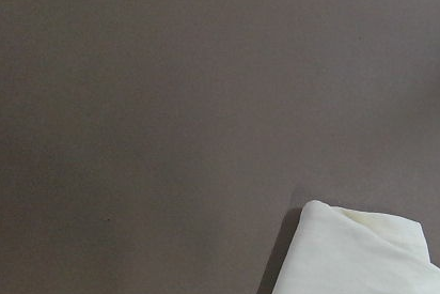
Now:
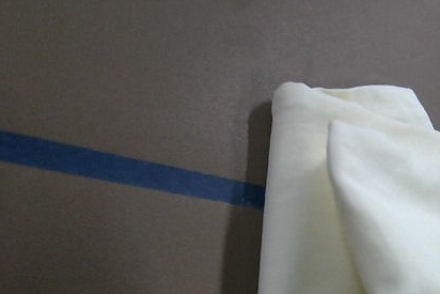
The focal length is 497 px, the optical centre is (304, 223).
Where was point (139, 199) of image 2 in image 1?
out of view
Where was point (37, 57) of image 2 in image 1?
out of view
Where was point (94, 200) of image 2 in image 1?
out of view
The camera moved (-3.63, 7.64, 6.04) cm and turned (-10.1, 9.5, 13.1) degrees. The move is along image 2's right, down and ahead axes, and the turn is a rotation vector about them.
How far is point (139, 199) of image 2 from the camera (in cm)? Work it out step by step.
Match in image 1: out of view, so can't triangulate
Depth by eye ≈ 17.3 cm
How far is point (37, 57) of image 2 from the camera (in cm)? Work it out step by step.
Match in image 1: out of view, so can't triangulate
Depth by eye ≈ 16.1 cm
